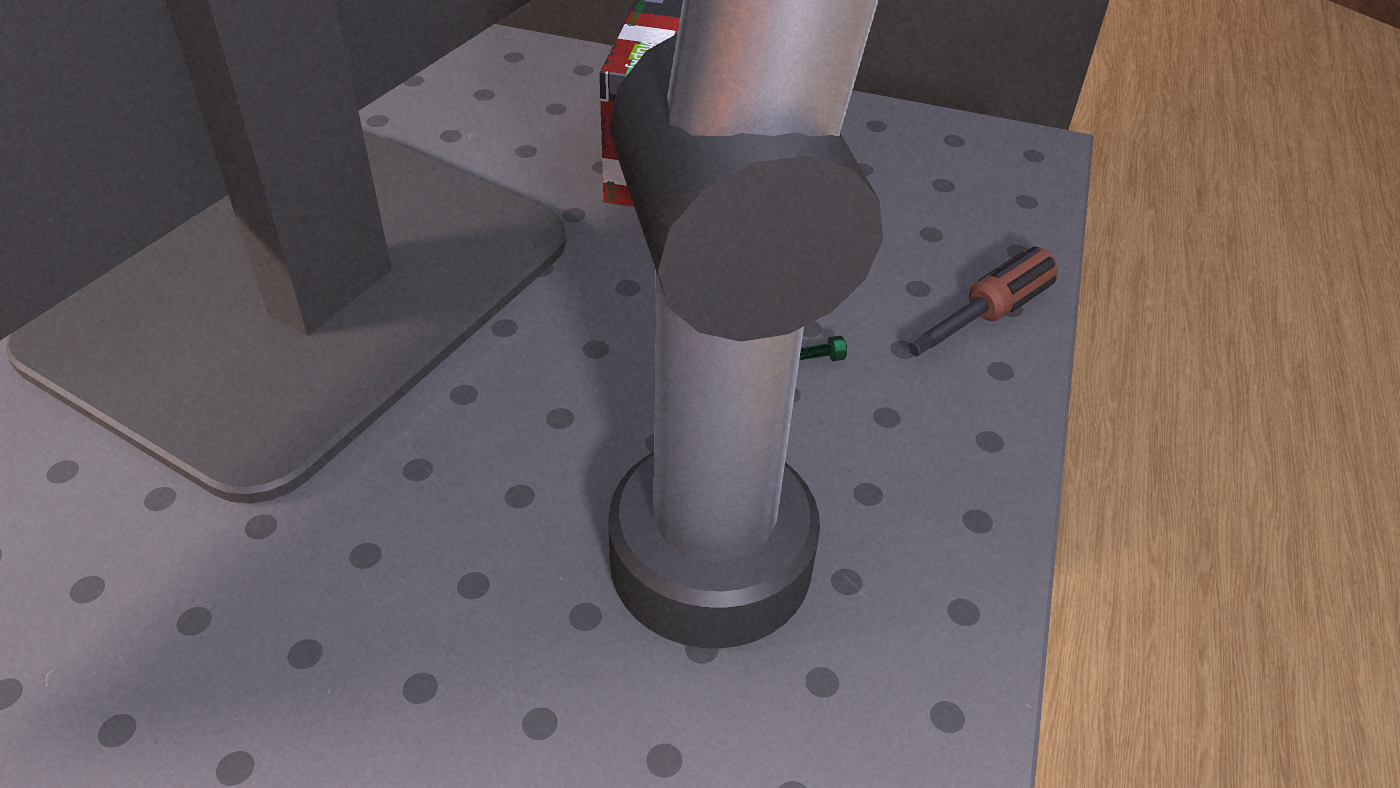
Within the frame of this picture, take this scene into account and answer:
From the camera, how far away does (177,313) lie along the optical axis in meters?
0.515

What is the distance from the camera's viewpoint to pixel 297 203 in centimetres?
46.9

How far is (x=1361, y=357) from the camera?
190.7 centimetres

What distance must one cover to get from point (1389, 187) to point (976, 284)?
2.148 metres

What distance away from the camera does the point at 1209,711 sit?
144.0 cm

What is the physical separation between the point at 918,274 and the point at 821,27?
1.062ft

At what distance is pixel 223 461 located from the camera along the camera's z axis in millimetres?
457

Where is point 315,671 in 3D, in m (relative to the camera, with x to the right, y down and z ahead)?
(-0.138, 0.099, 0.404)

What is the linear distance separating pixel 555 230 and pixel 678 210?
0.303 m

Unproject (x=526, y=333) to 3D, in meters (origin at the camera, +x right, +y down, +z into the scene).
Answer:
(-0.081, -0.028, 0.529)

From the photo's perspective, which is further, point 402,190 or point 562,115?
point 562,115

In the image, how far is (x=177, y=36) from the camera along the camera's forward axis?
0.416 metres

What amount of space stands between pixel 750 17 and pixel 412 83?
1.536 ft

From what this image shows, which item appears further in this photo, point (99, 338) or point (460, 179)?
point (460, 179)

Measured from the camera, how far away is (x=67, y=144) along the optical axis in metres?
0.398

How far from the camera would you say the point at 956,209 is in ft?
1.991

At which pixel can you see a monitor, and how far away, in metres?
(300, 188), 0.467 metres

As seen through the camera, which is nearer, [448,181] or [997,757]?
[997,757]
